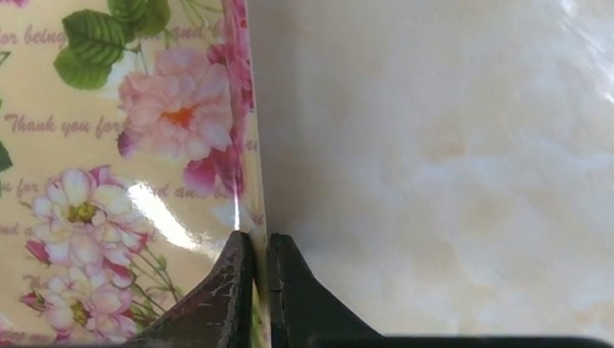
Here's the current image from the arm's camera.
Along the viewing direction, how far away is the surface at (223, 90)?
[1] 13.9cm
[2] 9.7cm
[1]
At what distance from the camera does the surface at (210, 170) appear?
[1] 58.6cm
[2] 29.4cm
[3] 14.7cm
[3]
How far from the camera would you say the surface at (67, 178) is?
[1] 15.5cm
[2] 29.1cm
[1]
